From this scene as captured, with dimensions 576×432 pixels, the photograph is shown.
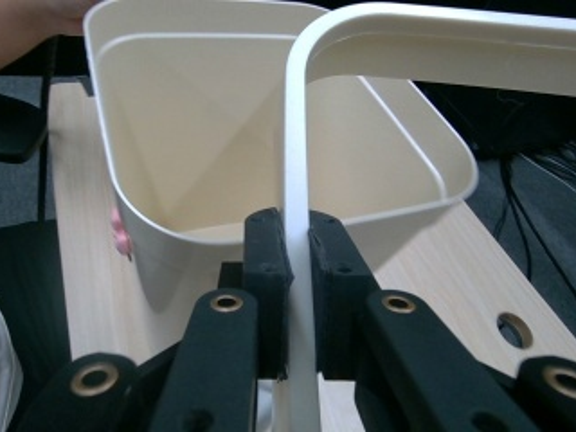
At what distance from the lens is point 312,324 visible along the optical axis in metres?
0.085

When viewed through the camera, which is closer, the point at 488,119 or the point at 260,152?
the point at 260,152

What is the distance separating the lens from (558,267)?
160.5 cm

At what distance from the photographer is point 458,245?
60.0 centimetres

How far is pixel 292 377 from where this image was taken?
0.080 metres

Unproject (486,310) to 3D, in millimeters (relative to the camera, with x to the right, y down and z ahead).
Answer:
(262, 125, 541)

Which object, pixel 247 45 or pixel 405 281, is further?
pixel 405 281

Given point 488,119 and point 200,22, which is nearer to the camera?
point 200,22

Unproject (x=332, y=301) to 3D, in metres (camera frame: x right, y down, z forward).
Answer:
(0.008, 0.016, 0.076)

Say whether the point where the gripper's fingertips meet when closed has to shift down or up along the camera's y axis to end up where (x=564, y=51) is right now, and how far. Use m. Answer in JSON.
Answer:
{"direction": "up", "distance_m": 0.070}

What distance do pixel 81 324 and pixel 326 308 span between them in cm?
38.1

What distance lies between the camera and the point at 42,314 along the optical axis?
0.448 metres

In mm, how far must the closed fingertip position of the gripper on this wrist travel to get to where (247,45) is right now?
207

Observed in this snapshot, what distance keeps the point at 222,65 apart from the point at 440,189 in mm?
173

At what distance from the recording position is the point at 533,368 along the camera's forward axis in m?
0.061

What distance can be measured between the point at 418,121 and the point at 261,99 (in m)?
0.130

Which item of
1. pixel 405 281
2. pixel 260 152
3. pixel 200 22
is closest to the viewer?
pixel 200 22

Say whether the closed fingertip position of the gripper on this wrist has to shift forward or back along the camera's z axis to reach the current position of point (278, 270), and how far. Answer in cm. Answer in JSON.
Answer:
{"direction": "back", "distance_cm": 3.7}

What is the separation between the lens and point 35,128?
43.3 centimetres

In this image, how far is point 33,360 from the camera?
0.416m

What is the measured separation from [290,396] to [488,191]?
1.916 m

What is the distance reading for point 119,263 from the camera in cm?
42.8

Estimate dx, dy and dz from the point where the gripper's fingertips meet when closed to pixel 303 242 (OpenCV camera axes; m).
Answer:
(0.004, 0.000, -0.020)

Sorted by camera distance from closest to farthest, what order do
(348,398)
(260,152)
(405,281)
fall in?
(260,152) → (348,398) → (405,281)

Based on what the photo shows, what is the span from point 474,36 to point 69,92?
59.5cm

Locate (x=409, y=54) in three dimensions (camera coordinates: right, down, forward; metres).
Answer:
(0.048, -0.065, 0.160)

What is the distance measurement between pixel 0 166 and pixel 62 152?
903 millimetres
